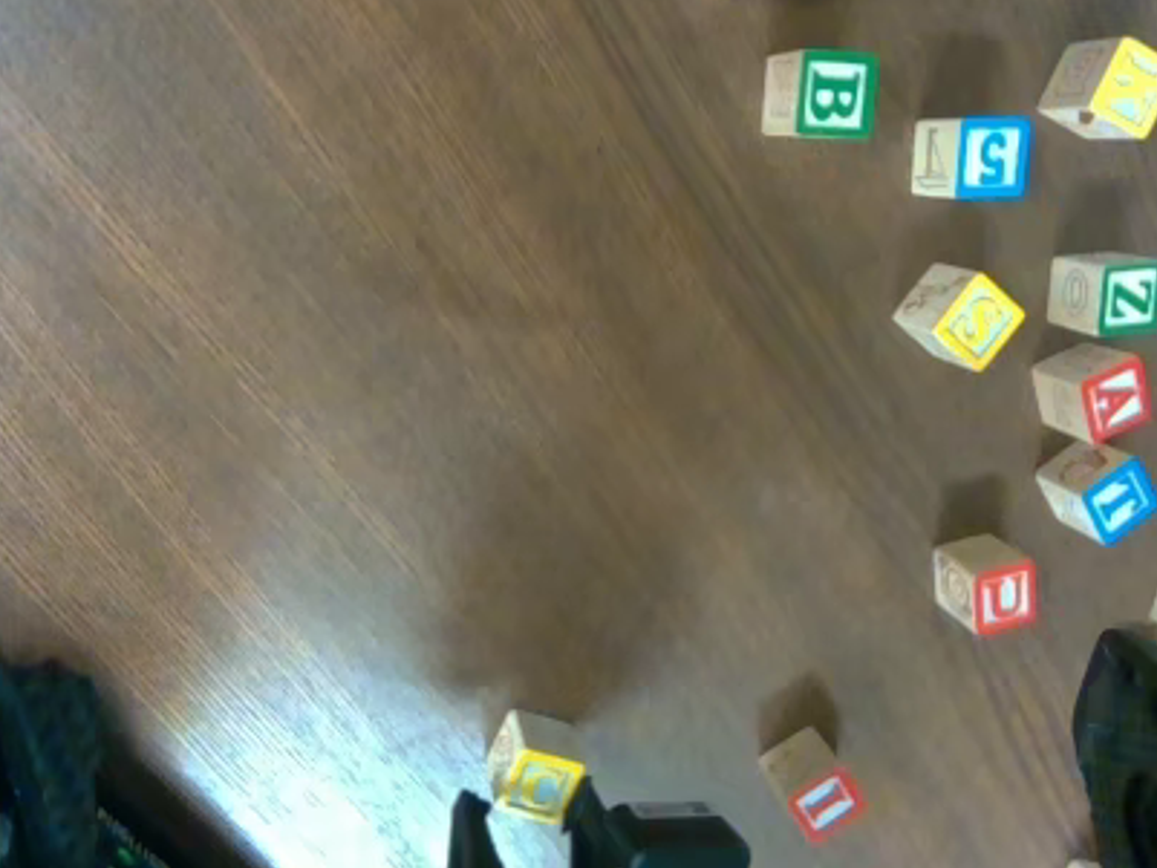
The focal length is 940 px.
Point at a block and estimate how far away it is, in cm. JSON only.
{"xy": [956, 315], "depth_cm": 37.0}
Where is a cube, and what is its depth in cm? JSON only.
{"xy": [1112, 85], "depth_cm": 36.0}
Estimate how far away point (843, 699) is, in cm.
44.0
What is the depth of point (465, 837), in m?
0.346
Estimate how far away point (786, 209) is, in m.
0.375
